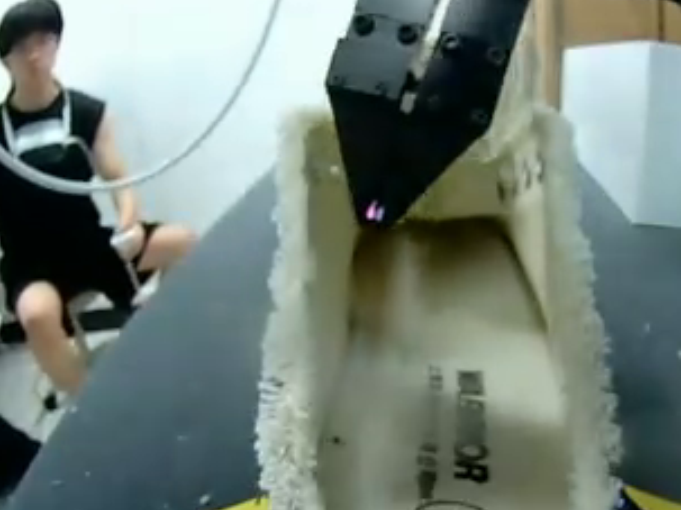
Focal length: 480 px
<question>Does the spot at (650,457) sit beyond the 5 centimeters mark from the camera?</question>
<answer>yep</answer>
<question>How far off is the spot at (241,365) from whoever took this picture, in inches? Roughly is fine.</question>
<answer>8</answer>
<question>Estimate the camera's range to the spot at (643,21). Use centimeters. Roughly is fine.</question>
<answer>112</answer>
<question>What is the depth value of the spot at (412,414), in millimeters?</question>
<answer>123</answer>
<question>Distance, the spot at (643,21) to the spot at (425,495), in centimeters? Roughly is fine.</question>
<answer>156</answer>
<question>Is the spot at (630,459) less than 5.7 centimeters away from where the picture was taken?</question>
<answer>nope</answer>
